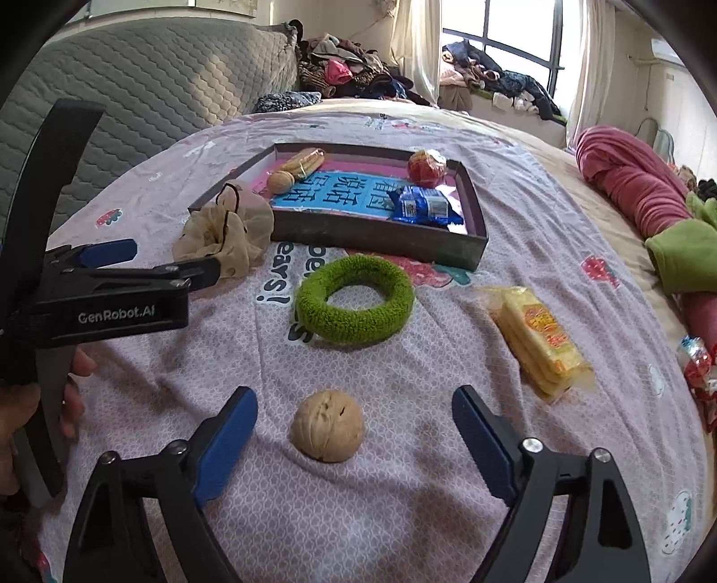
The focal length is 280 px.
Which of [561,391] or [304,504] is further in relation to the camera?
[561,391]

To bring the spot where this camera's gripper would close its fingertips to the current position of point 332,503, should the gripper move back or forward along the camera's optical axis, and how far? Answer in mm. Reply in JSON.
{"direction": "back", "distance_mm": 29}

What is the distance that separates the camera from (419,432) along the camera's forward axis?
126mm

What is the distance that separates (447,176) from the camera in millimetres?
362

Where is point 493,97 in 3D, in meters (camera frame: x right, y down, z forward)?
(1.294, -2.037, 1.741)

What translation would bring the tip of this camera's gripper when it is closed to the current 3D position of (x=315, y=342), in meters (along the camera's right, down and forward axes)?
(-0.025, -0.019, 0.035)

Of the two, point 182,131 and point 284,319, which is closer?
point 284,319

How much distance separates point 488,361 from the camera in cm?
15.4

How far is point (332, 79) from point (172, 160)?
1347 mm

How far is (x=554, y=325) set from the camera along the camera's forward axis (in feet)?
0.489

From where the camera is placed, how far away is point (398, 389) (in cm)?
14.4

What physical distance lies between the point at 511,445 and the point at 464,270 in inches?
7.28

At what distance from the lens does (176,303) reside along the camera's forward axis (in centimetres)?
9.8

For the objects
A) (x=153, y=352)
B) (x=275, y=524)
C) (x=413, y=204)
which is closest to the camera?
(x=275, y=524)

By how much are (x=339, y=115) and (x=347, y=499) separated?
88.4 centimetres

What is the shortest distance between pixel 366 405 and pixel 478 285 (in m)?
0.141

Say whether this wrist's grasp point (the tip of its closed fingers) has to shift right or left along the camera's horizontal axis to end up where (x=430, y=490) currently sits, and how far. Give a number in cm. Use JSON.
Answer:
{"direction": "right", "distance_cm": 3.3}

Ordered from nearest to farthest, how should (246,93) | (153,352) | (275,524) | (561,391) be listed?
(275,524) → (561,391) → (153,352) → (246,93)

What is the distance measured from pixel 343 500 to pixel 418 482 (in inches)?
1.38

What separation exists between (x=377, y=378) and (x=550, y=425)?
0.107m

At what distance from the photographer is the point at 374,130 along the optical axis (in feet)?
1.708

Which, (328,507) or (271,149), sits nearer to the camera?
(328,507)

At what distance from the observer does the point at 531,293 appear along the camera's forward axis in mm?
169

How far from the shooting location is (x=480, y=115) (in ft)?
6.295

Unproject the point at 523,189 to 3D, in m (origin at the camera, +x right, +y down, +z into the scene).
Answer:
(0.283, -0.209, 0.368)

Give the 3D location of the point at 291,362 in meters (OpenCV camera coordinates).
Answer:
(-0.038, 0.028, 0.155)

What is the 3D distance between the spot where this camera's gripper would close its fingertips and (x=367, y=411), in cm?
1.6
